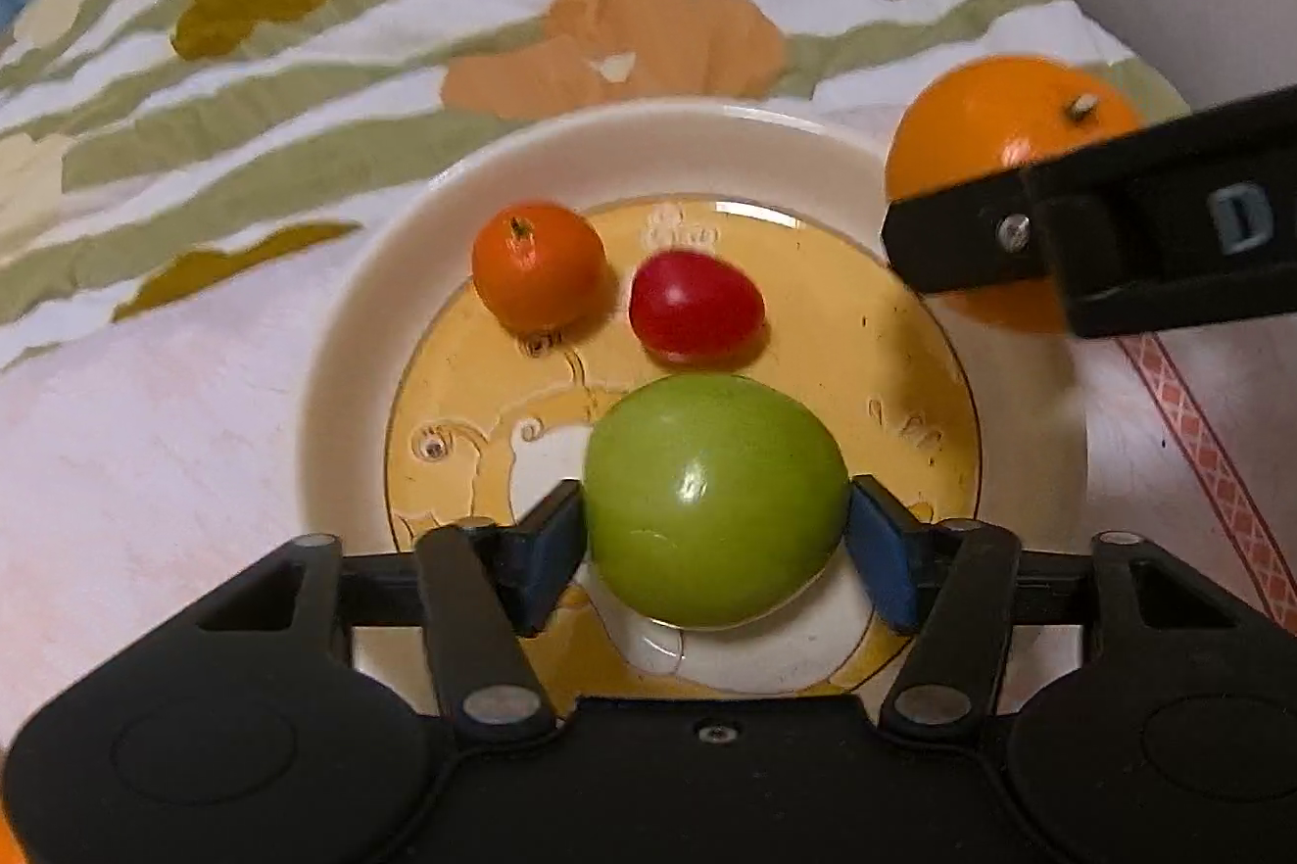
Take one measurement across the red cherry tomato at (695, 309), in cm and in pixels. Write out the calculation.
Actual span ≈ 3.7 cm
Edges: (628, 309), (765, 309)
Apparent span = 765 − 628 = 137 px
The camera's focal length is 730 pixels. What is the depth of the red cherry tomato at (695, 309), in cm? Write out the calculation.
Depth = focal length × actual span ÷ apparent span = 730 × 3.7 ÷ 137 = 19.7 cm
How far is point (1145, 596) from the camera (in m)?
0.087
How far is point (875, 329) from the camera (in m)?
0.212
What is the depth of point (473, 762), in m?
0.054
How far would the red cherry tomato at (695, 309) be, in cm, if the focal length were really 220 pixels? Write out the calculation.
Depth = focal length × actual span ÷ apparent span = 220 × 3.7 ÷ 137 = 5.9 cm
